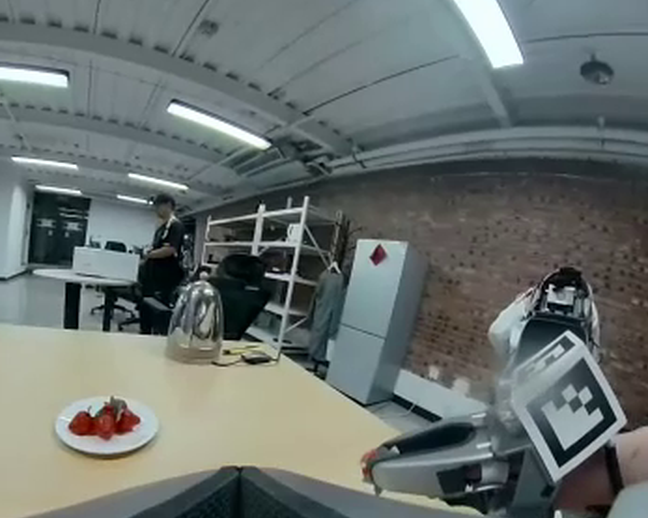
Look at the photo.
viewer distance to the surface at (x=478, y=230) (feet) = 8.9
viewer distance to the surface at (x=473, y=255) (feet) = 8.9
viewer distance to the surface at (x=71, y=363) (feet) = 1.3
